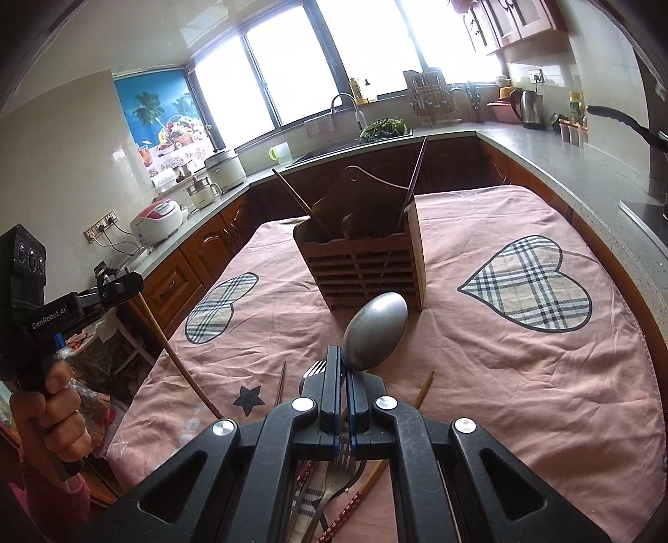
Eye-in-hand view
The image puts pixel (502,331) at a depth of 10.1 inches.
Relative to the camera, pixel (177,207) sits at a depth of 48.0 inches.
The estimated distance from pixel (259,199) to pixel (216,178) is 15.2 inches.
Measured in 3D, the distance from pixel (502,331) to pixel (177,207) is 61.7 inches.
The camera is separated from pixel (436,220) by 19.7 inches.
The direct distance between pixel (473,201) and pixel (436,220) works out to 5.0 inches.
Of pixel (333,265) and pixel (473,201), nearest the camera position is pixel (333,265).
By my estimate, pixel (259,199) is 64.2 inches from the camera.
